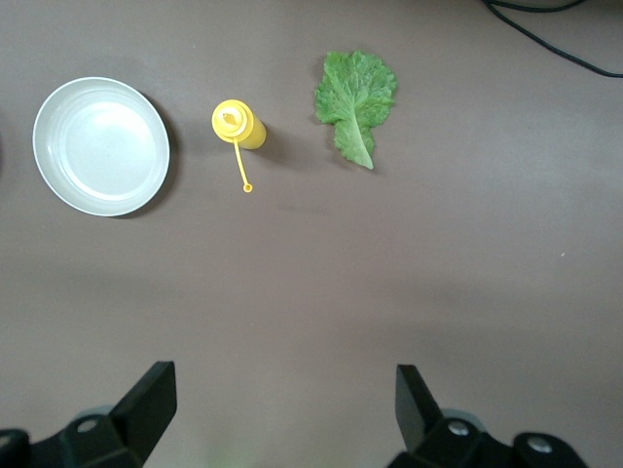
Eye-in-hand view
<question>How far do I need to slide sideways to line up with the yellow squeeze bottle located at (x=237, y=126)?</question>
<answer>2.9 in to the left</answer>
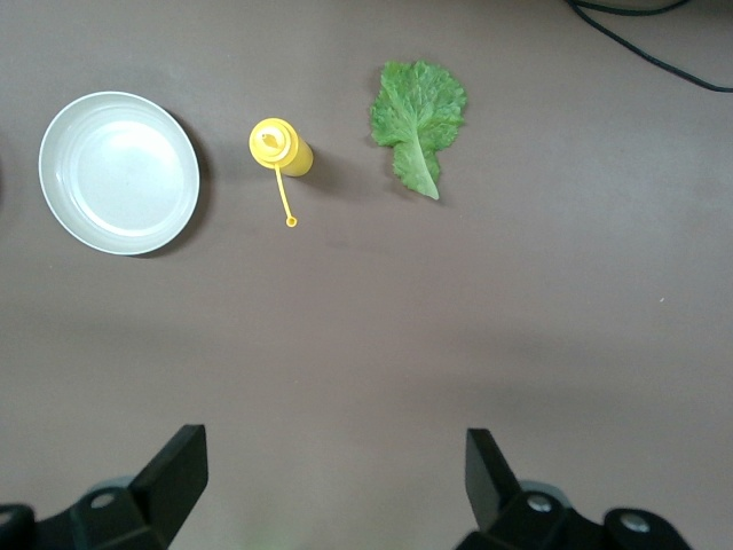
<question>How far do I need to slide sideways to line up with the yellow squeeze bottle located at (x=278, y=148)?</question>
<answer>2.9 in to the left</answer>
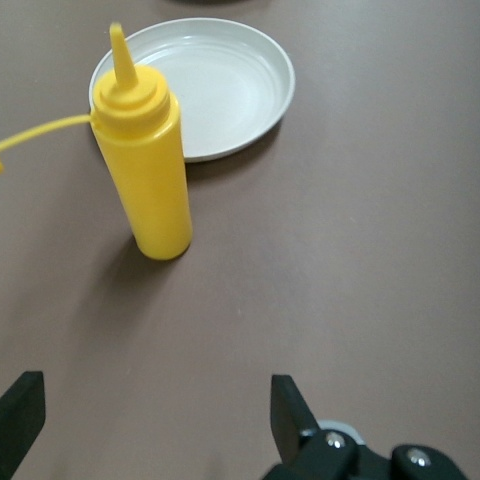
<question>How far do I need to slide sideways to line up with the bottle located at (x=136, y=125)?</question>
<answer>0.5 in to the left</answer>
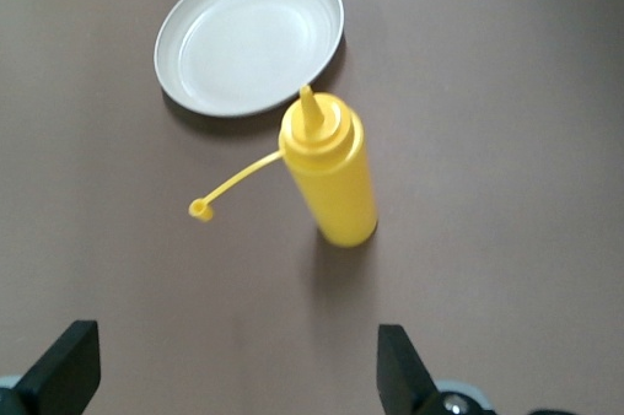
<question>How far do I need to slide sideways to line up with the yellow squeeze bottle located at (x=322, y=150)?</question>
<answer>1.4 in to the right</answer>
